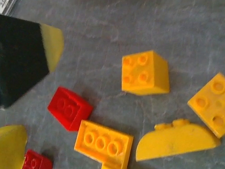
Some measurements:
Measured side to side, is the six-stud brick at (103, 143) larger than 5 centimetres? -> no
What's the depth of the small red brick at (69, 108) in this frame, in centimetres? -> 23.4
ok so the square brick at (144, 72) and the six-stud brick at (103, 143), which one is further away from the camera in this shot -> six-stud brick
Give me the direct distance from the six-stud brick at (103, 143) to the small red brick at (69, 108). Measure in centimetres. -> 5.7
